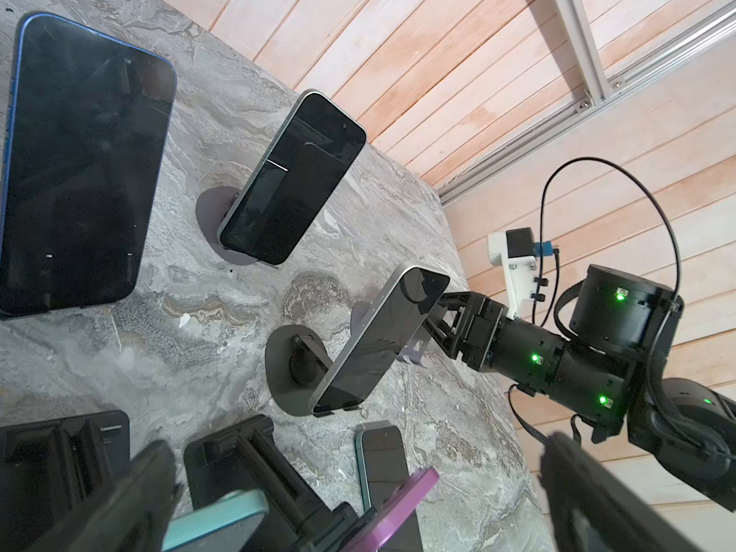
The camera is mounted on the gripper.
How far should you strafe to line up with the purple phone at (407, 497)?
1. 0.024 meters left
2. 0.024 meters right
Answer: 2
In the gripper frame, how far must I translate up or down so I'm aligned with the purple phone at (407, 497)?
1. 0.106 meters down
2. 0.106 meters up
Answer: 1
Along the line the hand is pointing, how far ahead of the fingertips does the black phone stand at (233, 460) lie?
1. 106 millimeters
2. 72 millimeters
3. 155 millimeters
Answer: 1
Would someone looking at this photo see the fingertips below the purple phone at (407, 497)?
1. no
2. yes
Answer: 1
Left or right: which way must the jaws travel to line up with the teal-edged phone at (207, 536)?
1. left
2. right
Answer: 1
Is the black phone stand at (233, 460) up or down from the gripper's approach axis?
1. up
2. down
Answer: 2
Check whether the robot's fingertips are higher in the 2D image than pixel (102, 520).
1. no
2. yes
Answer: 2
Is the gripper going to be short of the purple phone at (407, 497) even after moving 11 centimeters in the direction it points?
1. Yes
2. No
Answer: 2
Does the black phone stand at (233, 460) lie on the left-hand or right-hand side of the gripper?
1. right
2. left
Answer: 2
